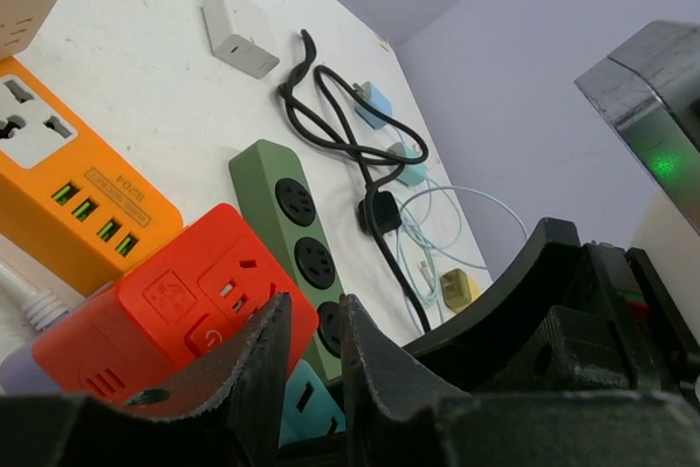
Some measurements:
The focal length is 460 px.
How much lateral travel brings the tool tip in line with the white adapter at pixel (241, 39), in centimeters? left: 6.7 centimeters
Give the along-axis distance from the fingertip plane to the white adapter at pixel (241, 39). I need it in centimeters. ~27.2 centimeters
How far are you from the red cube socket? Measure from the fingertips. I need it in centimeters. ~3.7 centimeters
